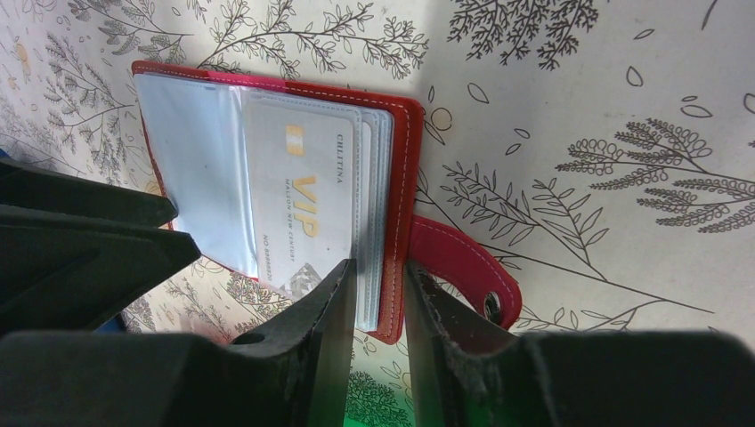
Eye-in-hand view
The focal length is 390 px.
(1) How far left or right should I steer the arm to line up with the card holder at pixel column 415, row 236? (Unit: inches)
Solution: Right by 0.5 in
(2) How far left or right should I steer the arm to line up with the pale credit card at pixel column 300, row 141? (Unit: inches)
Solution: Left by 1.2 in
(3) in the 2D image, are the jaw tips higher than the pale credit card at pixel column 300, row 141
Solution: No
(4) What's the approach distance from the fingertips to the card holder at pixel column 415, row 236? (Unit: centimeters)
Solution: 0.5 cm
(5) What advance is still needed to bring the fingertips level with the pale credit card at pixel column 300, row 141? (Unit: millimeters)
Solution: 36 mm
